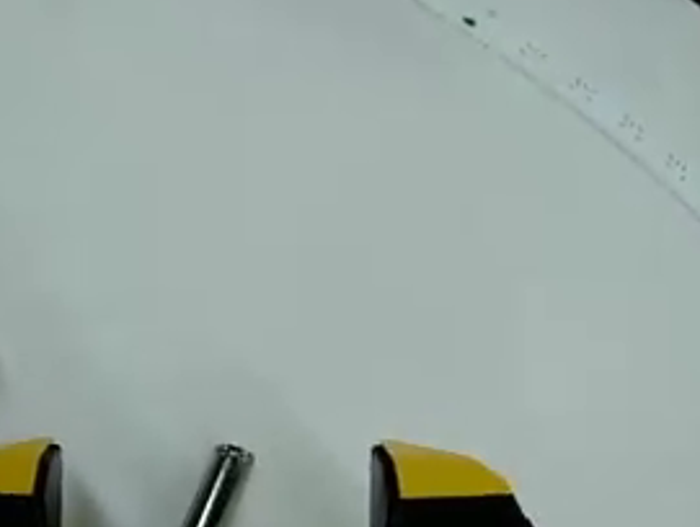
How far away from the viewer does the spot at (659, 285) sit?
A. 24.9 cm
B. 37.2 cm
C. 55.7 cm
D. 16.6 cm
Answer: A.
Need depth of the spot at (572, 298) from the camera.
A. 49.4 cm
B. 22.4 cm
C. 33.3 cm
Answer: B.
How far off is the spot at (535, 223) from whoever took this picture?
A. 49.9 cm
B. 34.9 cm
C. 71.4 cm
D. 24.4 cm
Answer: D.
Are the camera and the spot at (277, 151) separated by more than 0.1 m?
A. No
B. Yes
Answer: B.
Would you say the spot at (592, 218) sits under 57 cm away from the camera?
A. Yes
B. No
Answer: A.
